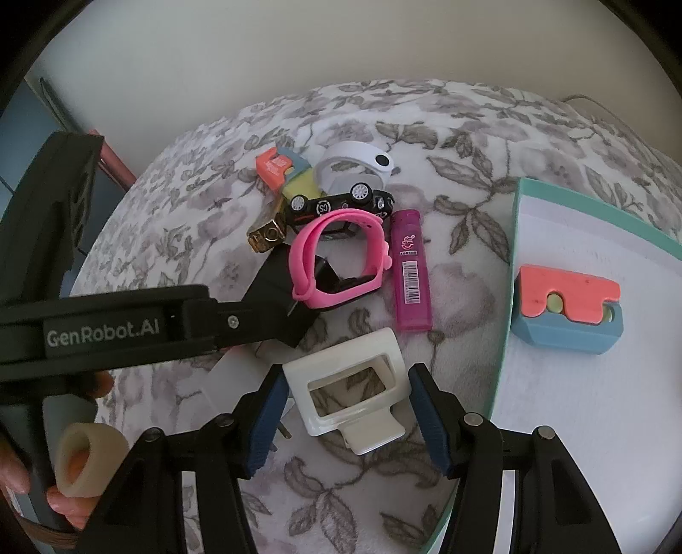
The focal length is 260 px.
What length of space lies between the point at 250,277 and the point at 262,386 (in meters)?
0.12

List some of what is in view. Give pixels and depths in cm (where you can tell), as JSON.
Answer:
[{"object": "purple lighter", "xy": [411, 272], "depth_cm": 14.1}, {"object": "white hair clip", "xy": [347, 382]}, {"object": "white ring", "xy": [353, 163]}, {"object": "pink band", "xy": [336, 260]}, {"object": "black toy car", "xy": [336, 204]}]

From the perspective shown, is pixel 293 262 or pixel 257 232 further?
pixel 257 232

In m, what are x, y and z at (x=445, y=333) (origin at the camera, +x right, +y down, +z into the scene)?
(0.053, 0.017, 0.131)

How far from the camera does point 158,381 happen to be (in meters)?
0.18

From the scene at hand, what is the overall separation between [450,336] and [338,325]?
0.06m

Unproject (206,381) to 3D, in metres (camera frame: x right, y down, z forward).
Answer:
(-0.080, 0.047, 0.132)

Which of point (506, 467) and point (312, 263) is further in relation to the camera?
point (312, 263)

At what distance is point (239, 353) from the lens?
0.13 meters

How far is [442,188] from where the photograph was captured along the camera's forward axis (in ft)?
0.56

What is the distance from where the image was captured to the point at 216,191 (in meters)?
0.27

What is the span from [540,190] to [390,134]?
155 millimetres

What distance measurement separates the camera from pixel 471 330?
12.7cm

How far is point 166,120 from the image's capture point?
548 mm

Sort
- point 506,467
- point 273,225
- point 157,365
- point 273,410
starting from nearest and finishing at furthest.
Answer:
point 506,467 → point 273,410 → point 273,225 → point 157,365

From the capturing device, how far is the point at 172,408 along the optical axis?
16.3cm

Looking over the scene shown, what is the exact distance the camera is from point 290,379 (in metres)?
0.10

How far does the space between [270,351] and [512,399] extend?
0.458ft
